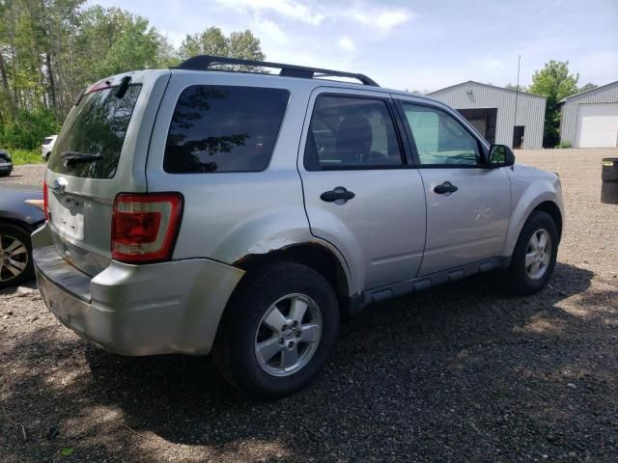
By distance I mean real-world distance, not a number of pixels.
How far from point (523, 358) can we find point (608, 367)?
1.77 feet

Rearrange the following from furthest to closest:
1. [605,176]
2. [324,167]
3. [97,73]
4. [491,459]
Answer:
[97,73]
[605,176]
[324,167]
[491,459]

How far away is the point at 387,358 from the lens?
355 centimetres

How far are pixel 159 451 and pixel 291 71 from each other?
7.80ft

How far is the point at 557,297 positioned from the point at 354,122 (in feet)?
9.53

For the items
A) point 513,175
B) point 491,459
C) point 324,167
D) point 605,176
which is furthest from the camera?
point 605,176

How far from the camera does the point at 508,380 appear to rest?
3217mm

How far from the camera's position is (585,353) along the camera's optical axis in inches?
142

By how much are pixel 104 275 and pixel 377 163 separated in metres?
1.92

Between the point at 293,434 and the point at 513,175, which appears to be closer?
the point at 293,434

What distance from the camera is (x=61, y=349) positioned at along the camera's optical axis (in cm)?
372

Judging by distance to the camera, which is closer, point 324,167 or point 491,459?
point 491,459

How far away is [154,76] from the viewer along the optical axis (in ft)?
8.54

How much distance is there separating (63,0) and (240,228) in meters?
55.6

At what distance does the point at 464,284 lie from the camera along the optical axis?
5234 millimetres

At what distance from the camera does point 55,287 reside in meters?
2.87

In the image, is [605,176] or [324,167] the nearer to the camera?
[324,167]

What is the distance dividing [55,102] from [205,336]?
193 ft

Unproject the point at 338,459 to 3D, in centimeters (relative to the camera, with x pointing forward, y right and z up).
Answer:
(244, 15, -113)

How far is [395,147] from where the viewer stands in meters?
3.60

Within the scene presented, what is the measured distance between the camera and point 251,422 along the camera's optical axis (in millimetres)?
2777

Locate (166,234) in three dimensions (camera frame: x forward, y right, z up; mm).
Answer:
(2426, -700, -17)

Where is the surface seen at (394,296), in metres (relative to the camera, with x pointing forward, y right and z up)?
(3.58, 0.62, -0.47)
